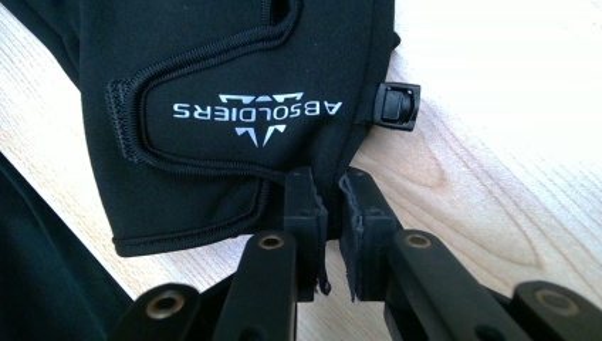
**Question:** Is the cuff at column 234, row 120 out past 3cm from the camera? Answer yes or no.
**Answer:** Yes

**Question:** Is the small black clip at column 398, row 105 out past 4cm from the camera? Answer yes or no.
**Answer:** Yes

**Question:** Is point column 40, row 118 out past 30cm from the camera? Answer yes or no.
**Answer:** No

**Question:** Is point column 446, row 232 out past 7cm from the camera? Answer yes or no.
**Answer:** Yes

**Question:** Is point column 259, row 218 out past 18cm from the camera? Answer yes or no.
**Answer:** No

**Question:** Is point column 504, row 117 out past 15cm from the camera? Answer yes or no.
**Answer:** No

